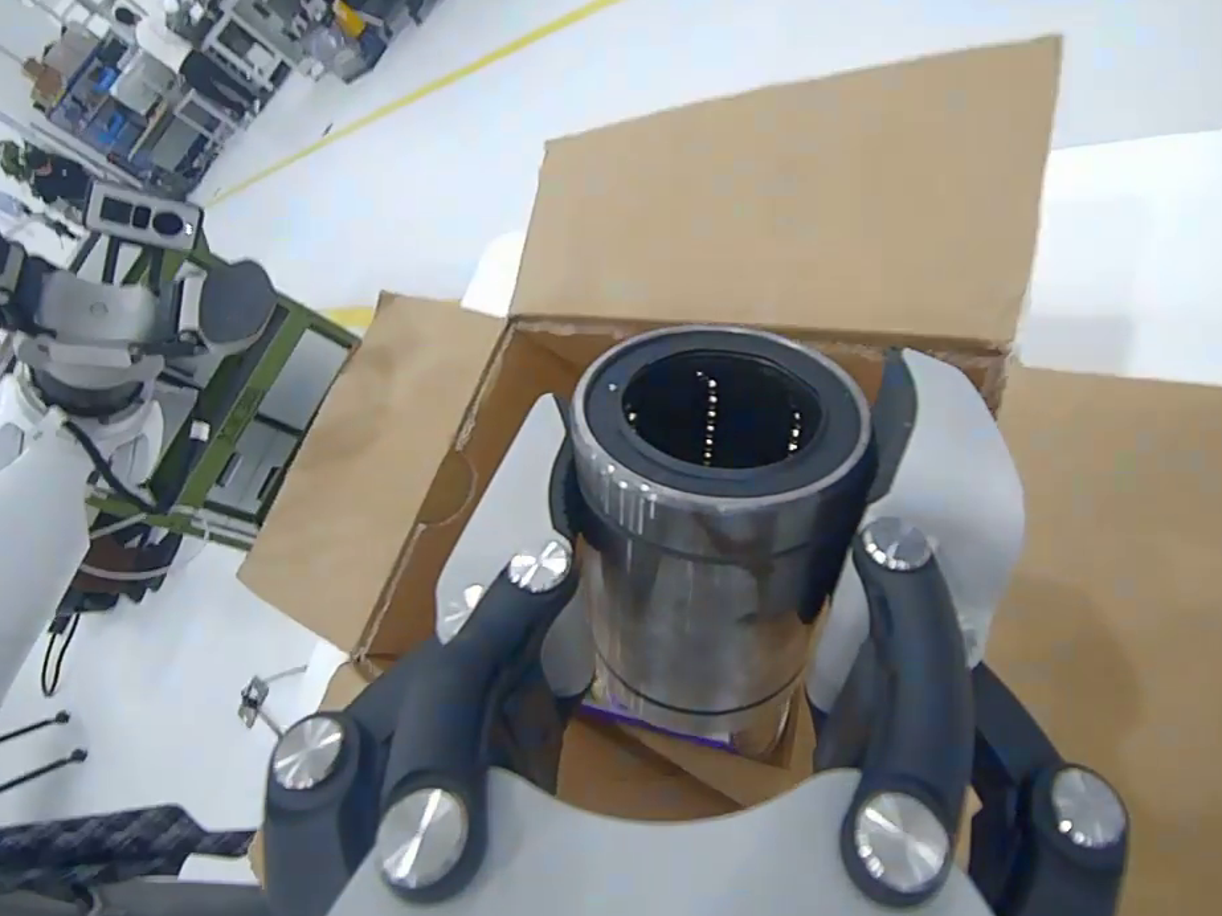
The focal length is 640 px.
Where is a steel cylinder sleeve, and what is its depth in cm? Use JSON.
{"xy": [773, 485], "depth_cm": 9.1}
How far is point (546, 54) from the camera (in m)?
2.613
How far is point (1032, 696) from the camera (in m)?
0.178
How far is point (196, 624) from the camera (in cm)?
209.6
